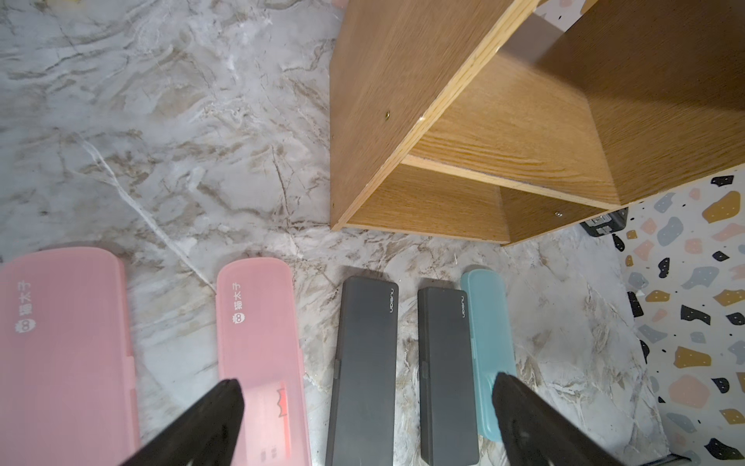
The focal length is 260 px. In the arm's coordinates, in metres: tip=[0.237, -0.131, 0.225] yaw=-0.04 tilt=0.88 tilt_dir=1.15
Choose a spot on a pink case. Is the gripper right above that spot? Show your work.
Pink case: at (260, 355)
Spot straight below the gripper: (287, 356)
Offset right in the image ≈ -0.026 m
Offset up in the image ≈ 0.003 m
Image right, in the arm's axes = (cos(yaw), sin(yaw)) = (cos(-0.04), sin(-0.04)) = (0.999, -0.040)
Image up, in the arm's axes = (-sin(yaw), cos(yaw)) = (0.040, 0.999)
Move = offset right × image right + offset up × image up = -0.026 × (0.999, -0.040) + 0.003 × (0.040, 0.999) = (-0.026, 0.004) m
Goal = tip + move = (0.237, -0.131) + (-0.026, 0.004) = (0.211, -0.127) m
Distance to move = √((-0.026)² + 0.004²) = 0.026 m
Lined up (within 0.02 m)? 0.026 ≥ 0.02, so no
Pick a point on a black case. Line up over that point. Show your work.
Black case: at (363, 393)
Spot straight below the gripper: (287, 356)
Offset right in the image ≈ 0.081 m
Offset up in the image ≈ -0.036 m
Image right, in the arm's axes = (cos(yaw), sin(yaw)) = (cos(-0.04), sin(-0.04)) = (0.999, -0.040)
Image up, in the arm's axes = (-sin(yaw), cos(yaw)) = (0.040, 0.999)
Move = offset right × image right + offset up × image up = 0.081 × (0.999, -0.040) + (-0.036) × (0.040, 0.999) = (0.079, -0.039) m
Goal = tip + move = (0.237, -0.131) + (0.079, -0.039) = (0.316, -0.170) m
Distance to move = √(0.079² + (-0.039)²) = 0.088 m
Already lined up (within 0.02 m)? 0.088 ≥ 0.02, so no
